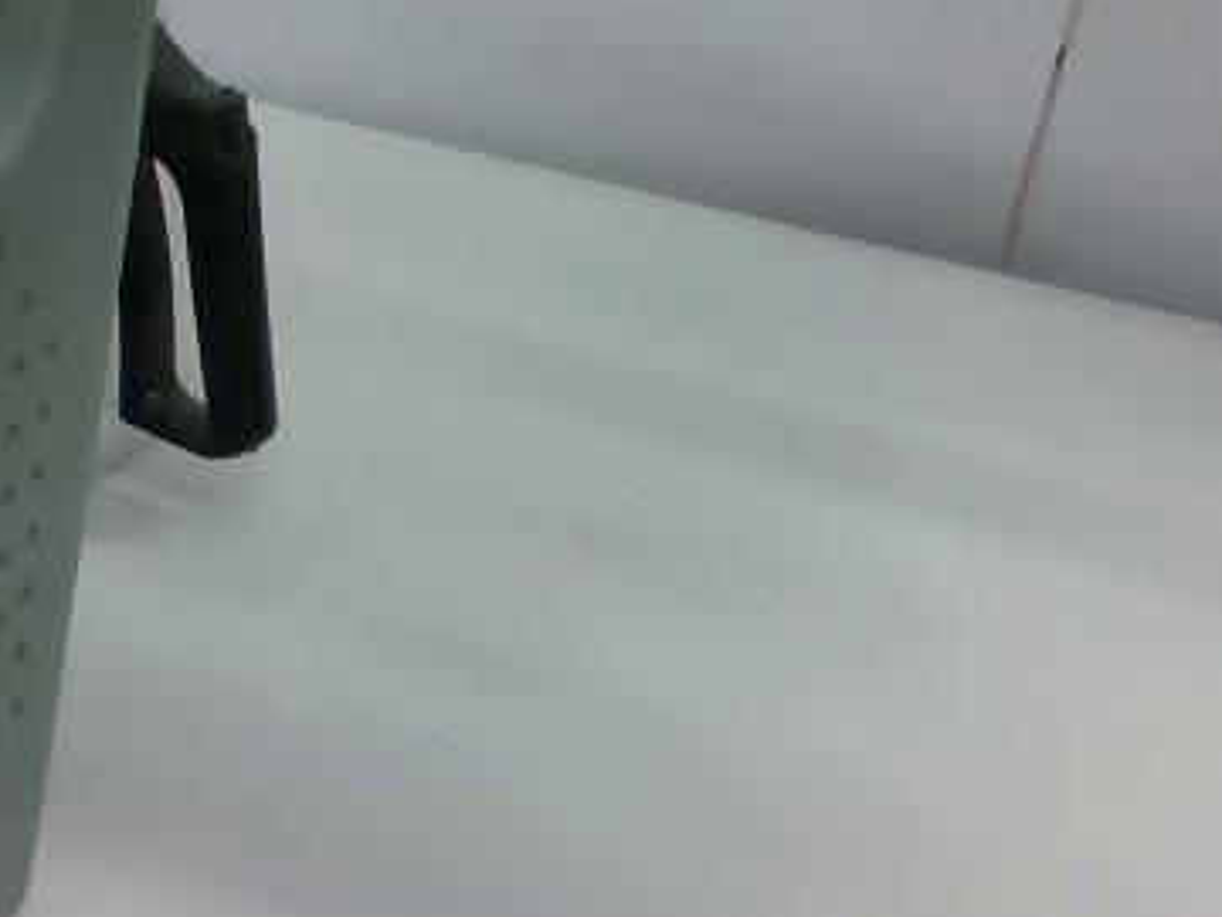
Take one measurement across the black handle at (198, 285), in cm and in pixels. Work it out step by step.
Real size: about 9.4 cm
Edges: (198, 73), (198, 453)
Size in pixels = 453 - 73 = 380 px
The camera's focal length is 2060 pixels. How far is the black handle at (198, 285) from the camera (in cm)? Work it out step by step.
Depth = focal length * real size / size in pixels = 2060 * 9.4 / 380 = 51.0 cm
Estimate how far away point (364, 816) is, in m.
0.411
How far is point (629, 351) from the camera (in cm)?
68.3
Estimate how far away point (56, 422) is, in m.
0.308
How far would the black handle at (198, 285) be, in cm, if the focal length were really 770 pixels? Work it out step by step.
Depth = focal length * real size / size in pixels = 770 * 9.4 / 380 = 19.0 cm
